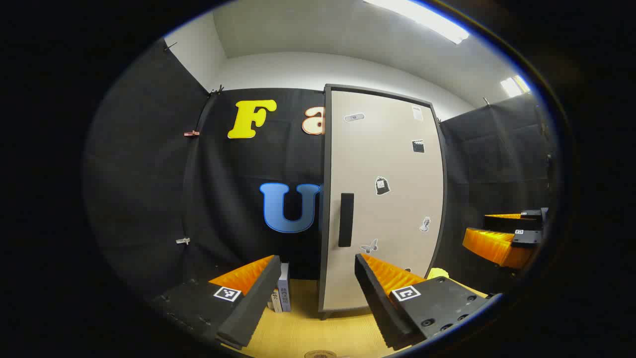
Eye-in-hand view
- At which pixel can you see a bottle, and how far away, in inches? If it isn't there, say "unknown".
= unknown
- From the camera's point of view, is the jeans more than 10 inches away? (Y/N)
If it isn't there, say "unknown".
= unknown
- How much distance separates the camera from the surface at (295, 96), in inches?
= 35.7
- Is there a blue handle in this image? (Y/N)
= N.
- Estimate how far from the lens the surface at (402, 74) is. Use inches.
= 44.7
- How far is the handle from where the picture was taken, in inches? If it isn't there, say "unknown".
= 13.9
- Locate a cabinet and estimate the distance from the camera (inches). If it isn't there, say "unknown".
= (383, 199), 15.1 inches
